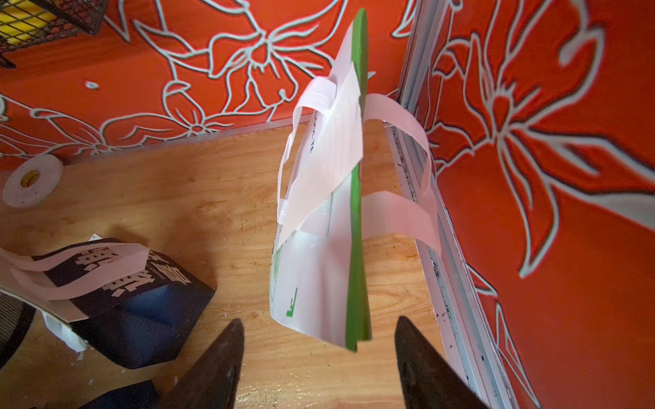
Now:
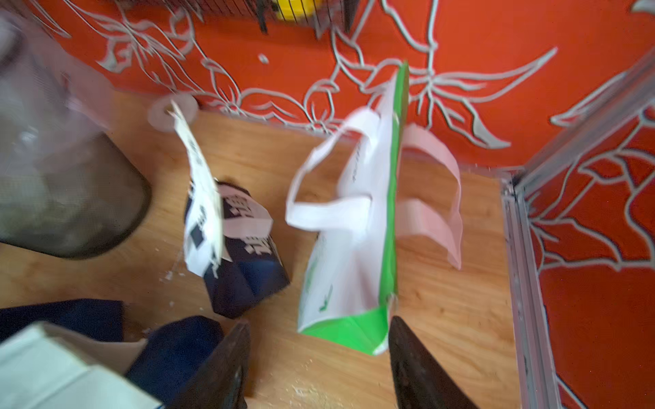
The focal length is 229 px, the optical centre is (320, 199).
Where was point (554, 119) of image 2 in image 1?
[395, 33]
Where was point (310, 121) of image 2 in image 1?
[187, 127]
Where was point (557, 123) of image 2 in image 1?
[400, 36]
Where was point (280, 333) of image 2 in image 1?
hidden
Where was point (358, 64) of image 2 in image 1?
[189, 52]
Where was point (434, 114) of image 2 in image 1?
[293, 71]
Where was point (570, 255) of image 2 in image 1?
[447, 154]
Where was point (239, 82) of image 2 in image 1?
[87, 120]
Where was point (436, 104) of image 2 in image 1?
[288, 62]
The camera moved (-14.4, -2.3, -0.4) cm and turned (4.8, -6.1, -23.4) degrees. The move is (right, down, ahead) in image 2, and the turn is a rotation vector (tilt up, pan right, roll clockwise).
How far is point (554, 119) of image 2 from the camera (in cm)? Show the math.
Match in image 1: (395, 33)
Lens distortion: small, but non-square pixels can throw off triangulation
Estimated depth ≈ 39.1 cm
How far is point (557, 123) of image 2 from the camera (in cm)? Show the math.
Match in image 1: (400, 36)
Lens distortion: small, but non-square pixels can throw off triangulation
Estimated depth ≈ 39.4 cm
